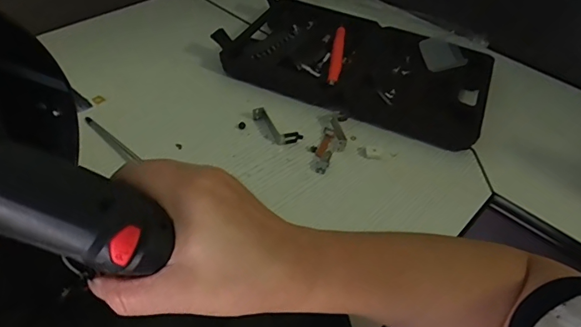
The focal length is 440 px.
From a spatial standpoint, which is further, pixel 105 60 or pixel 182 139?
pixel 105 60

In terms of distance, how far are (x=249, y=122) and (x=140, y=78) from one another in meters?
0.170

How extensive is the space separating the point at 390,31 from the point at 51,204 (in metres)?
0.586

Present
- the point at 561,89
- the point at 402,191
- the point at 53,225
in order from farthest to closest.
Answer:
1. the point at 561,89
2. the point at 402,191
3. the point at 53,225

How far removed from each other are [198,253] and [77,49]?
0.484m

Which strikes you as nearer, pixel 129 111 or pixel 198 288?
pixel 198 288

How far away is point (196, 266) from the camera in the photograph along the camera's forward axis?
21.1cm

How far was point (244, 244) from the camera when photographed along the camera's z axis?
0.214 m

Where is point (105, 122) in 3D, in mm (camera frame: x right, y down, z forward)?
(-212, -47, 500)

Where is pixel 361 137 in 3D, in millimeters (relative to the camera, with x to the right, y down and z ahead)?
(85, -30, 529)

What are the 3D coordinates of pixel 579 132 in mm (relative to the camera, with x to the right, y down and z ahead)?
(428, -45, 665)

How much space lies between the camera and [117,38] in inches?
24.55

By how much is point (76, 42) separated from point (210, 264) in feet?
1.643

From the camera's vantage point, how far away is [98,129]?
48.9 cm

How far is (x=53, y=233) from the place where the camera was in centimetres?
19.1

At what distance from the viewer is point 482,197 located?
0.490 m

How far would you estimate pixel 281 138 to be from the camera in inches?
19.81

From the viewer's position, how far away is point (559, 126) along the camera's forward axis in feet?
2.226

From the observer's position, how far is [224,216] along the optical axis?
0.214 metres

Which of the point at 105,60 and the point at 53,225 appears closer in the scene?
the point at 53,225

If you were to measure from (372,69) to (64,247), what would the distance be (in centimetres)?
49.4

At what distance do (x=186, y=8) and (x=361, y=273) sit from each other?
22.58 inches

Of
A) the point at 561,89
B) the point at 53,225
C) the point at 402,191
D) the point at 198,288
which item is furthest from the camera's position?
the point at 561,89
